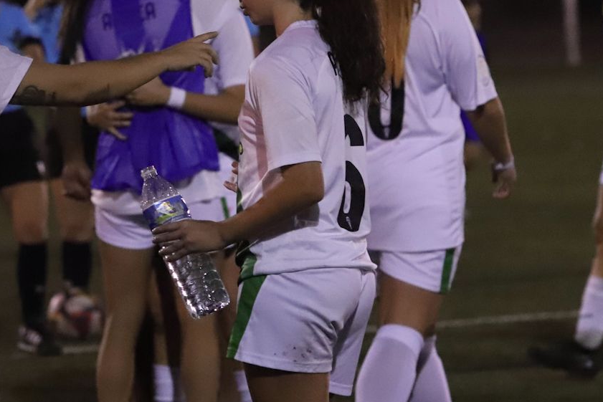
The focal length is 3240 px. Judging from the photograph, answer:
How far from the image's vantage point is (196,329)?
1125 centimetres

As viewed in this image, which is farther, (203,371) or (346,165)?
(203,371)

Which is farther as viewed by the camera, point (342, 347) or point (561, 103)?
point (561, 103)

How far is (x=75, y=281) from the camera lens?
1686cm

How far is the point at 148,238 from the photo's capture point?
1117cm

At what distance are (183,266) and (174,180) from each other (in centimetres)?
294

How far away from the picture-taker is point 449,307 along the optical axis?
57.3ft

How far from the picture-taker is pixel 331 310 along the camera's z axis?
302 inches

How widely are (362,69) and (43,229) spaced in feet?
28.9

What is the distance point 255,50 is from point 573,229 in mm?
8805

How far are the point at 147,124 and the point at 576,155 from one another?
20.4 meters

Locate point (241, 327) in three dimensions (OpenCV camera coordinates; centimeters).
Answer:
(-14, 30, 772)

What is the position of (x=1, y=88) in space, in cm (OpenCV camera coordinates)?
(-68, -25, 731)

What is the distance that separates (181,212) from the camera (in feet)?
25.4

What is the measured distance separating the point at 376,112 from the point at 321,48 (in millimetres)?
2745

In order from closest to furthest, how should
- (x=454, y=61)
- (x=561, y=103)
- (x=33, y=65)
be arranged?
(x=33, y=65), (x=454, y=61), (x=561, y=103)

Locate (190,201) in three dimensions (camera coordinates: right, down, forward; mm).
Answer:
(-381, 2, 11115)

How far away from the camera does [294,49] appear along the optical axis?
25.0 ft

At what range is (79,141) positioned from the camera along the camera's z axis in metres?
11.5

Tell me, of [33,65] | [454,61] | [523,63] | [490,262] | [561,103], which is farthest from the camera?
[523,63]

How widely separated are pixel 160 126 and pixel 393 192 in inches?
35.8

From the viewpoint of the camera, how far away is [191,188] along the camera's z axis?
36.5 ft

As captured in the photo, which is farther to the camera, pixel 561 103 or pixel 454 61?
pixel 561 103
